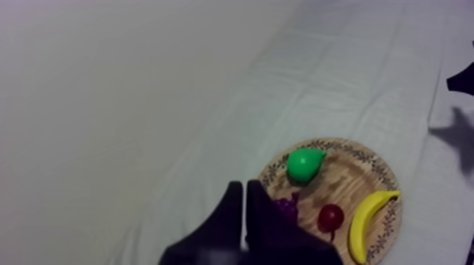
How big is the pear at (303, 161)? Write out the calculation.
Physical size ≈ 7.8 cm
Endpoints: (294, 181), (311, 148)
Size in pixels = √((311 - 294)² + (181 - 148)²) = 37 px
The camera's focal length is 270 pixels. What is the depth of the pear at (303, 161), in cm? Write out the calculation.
Depth = focal length · physical size / size in pixels = 270 · 7.8 / 37 = 56.9 cm
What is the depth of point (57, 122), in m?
0.47
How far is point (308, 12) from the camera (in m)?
0.94
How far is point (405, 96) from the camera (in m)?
0.60
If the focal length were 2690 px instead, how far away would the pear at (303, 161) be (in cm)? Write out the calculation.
Depth = focal length · physical size / size in pixels = 2690 · 7.8 / 37 = 567.1 cm
